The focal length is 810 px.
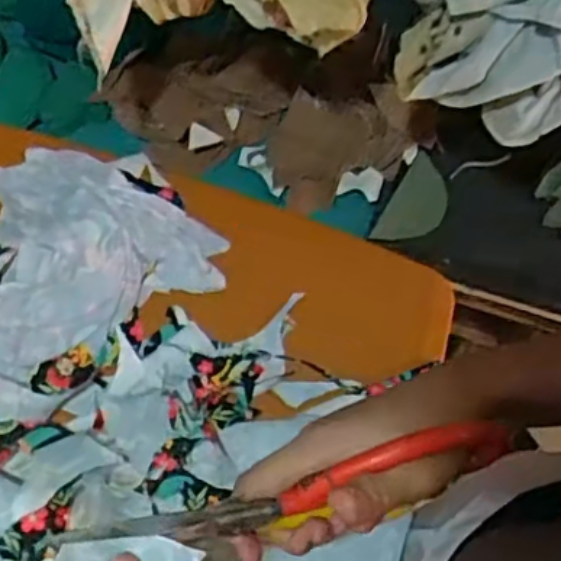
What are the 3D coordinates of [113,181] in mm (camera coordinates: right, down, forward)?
(-137, -81, 665)

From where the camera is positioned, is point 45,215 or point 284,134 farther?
point 284,134

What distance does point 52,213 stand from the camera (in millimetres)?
644

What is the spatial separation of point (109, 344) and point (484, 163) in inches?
16.44

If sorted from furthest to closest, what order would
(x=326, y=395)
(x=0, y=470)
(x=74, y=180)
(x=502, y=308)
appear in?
(x=502, y=308)
(x=74, y=180)
(x=326, y=395)
(x=0, y=470)

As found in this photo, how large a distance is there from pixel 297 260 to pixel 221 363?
10.5cm

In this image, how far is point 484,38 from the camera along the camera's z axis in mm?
573

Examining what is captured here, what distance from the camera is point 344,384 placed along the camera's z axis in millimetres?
606

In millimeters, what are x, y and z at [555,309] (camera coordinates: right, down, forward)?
(256, 27, 765)

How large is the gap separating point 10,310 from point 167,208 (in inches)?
5.92

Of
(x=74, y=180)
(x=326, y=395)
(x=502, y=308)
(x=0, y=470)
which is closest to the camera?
(x=0, y=470)

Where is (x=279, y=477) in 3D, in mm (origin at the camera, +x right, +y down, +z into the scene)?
(-1, 88, 361)

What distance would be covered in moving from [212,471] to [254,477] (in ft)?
0.650

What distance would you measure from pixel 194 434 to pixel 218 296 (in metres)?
0.119

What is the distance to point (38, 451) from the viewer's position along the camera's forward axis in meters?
0.545

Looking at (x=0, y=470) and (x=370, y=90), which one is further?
(x=370, y=90)

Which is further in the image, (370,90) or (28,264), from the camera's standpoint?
(370,90)

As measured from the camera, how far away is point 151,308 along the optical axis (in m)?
0.633

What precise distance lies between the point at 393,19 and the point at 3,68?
406mm

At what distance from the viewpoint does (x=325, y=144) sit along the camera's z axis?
803mm

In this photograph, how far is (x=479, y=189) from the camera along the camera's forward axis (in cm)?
80.6

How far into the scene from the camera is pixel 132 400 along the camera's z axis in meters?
0.588

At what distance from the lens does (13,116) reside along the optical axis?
0.835m
